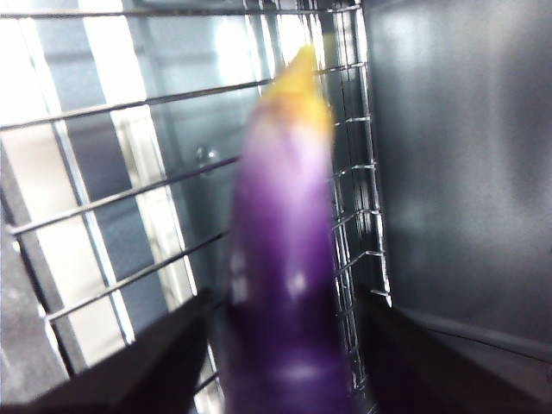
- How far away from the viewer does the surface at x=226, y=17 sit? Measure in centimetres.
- about 20 cm
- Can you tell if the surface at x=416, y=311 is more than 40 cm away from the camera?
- no
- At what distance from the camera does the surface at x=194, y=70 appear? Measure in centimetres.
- about 19 cm
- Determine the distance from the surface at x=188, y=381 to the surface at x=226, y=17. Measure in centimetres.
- about 18 cm
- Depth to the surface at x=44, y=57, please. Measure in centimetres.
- about 15 cm
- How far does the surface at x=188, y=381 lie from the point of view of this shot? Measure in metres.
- about 0.10 m
